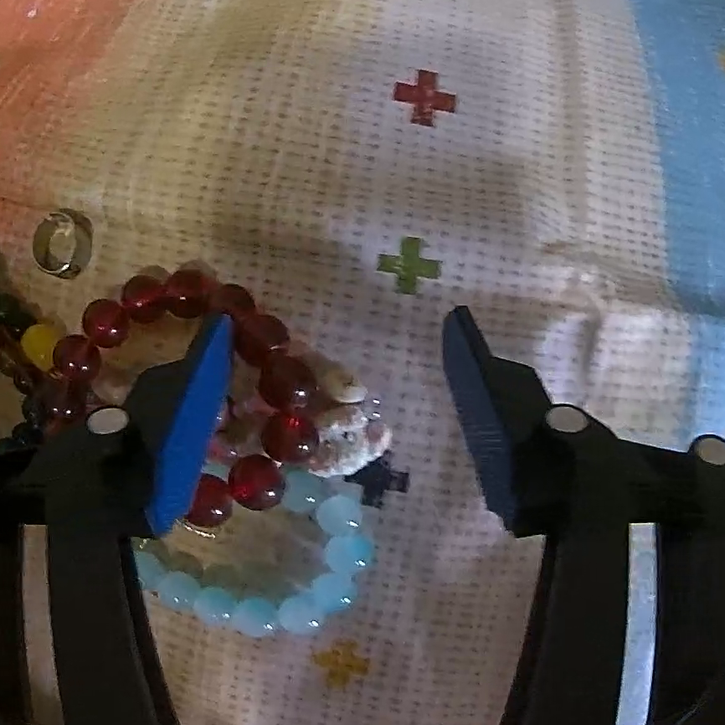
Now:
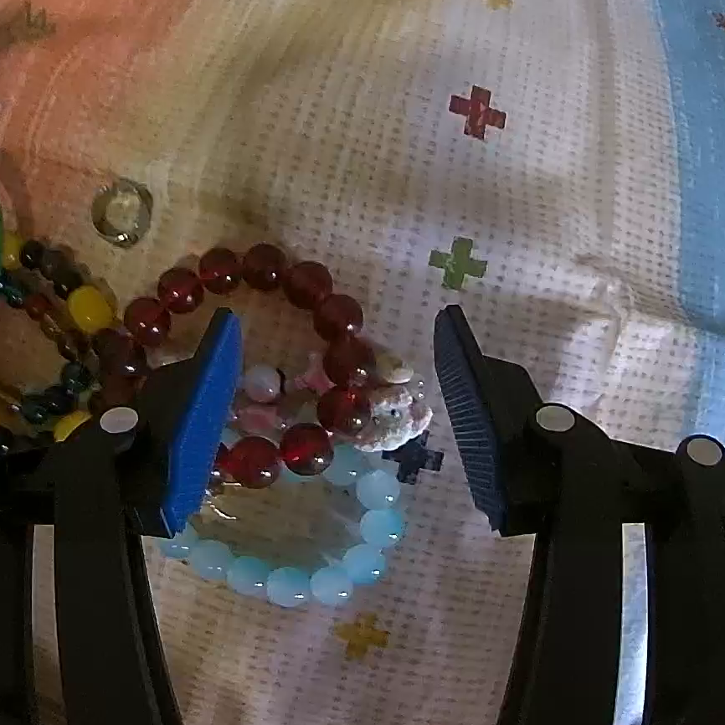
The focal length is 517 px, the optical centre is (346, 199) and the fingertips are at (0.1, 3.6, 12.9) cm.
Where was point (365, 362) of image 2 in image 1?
[306, 383]
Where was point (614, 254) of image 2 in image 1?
[590, 237]
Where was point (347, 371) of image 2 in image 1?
[287, 394]
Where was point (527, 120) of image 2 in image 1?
[481, 101]
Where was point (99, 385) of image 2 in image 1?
[55, 420]
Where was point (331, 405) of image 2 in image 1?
[275, 433]
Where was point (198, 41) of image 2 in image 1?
[132, 56]
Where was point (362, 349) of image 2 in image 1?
[300, 370]
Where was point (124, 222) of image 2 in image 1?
[66, 252]
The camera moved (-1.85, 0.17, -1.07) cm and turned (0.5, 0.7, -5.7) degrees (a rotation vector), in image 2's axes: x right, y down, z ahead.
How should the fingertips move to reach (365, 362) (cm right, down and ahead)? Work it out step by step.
Same point in image 1: (306, 383)
Lens distortion: small
Without the rotation = (306, 383) rotated by (-0.5, -0.7, 5.7) degrees = (281, 383)
Disparity in x = 281 - 365 = -84 px
Pixels from centre = 281 - 346 = -65 px
Depth = (focal length · move right - pixels from centre · move ahead) / disparity = (517 · (-1.85) - (-65) · (-1.07)) / (-84) = (-956.45 - 69.55) / (-84) = -1026 / (-84) = 12.2 cm
Right of the camera = (x - centre x) · depth / focal length = (365 - 346) · 12.2 / 517 = 0.4 cm
Down from the camera = (y - centre y) · depth / focal length = (362 - 199) · 12.2 / 517 = 3.8 cm
From the fingertips = (right, down, depth) - fingertips = (0.4, 3.8, 12.2) - (0.1, 3.6, 12.9) = (0.3, 0.2, -0.7) cm
Would the fingertips close on that exact spot? yes
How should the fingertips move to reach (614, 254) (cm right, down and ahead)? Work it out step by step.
Same point in image 1: (590, 237)
Lens distortion: too large to triangulate
Estimated depth ≈ 14.7 cm
Right of the camera ≈ 8.5 cm
Down from the camera ≈ 1.7 cm
From the fingertips = (right, down, depth) - fingertips = (8.5, 1.7, 14.7) - (0.1, 3.6, 12.9) = (8.4, -1.9, 1.8) cm
Would the fingertips close on that exact spot? no
